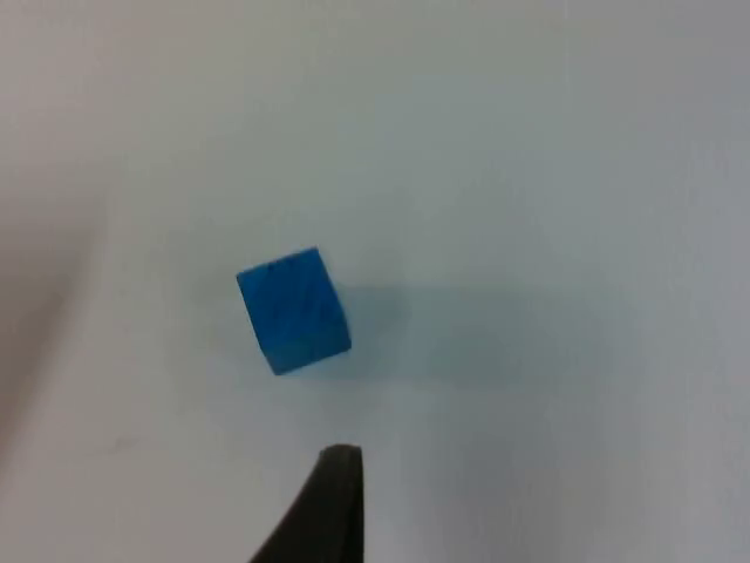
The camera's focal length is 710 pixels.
| breadth of the blue block | 47 millimeters |
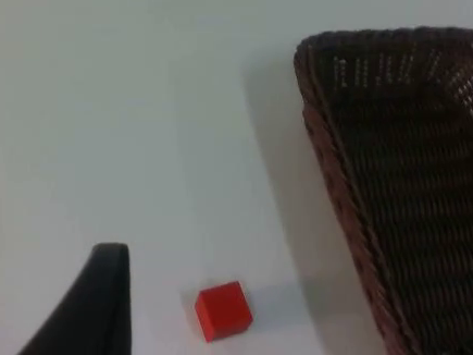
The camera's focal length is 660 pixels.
| breadth of the red block | 35 millimeters |
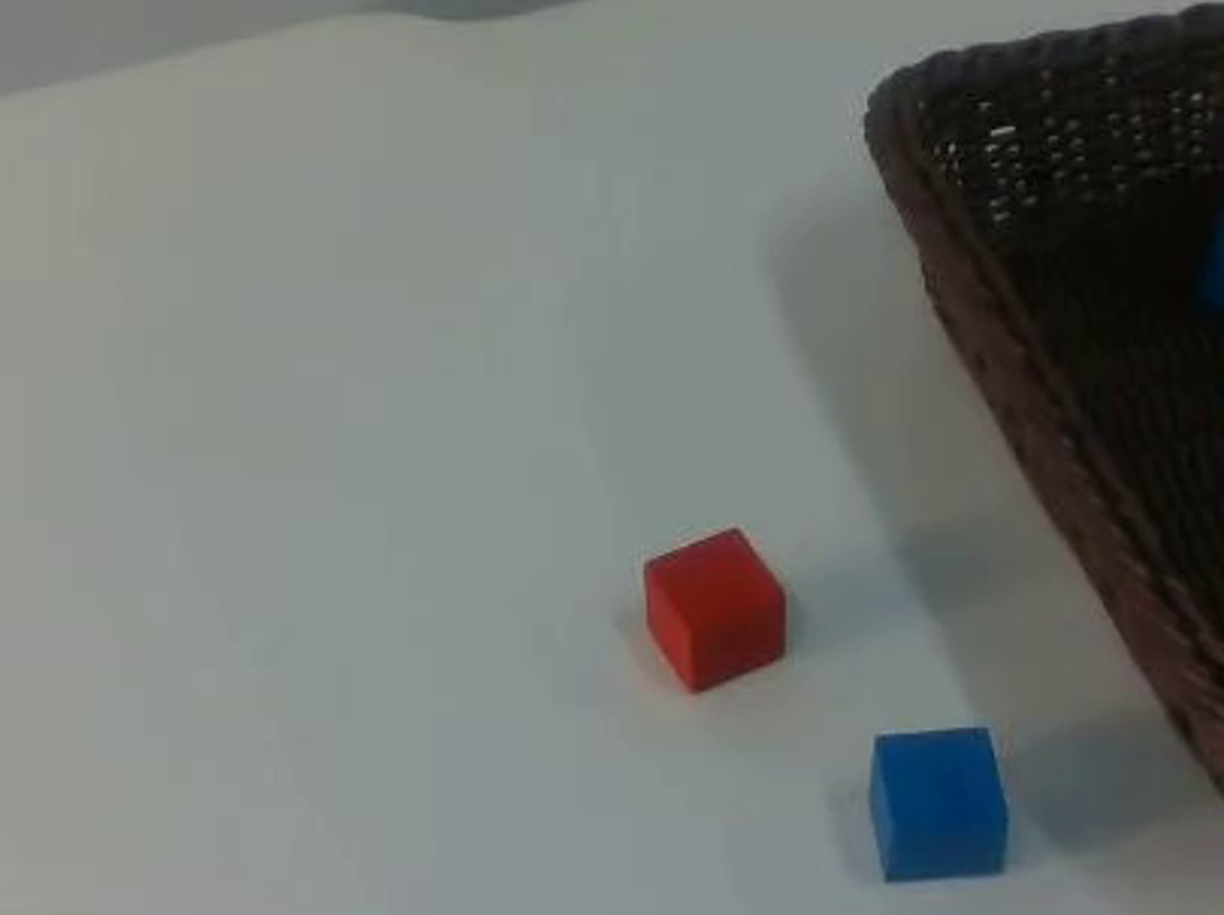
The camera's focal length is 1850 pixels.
| breadth of the small blue cube at (941, 816) | 32 millimeters |
